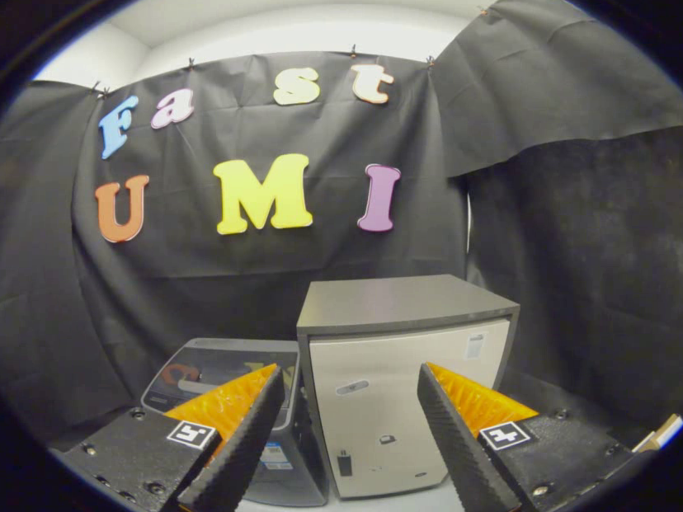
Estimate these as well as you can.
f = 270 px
120 cm: is the surface at (431, 231) farther than that from the camera? (Y/N)
N.

which is nearer, the surface at (511, 372) or the surface at (459, 207)
The surface at (511, 372).

Give me the depth of the surface at (233, 186).
66.6 cm.

Checking: how far is the surface at (227, 131) from my camera right now?
64.3 cm.

What distance is there between the surface at (476, 426) and the surface at (511, 372)?
65.1 cm.

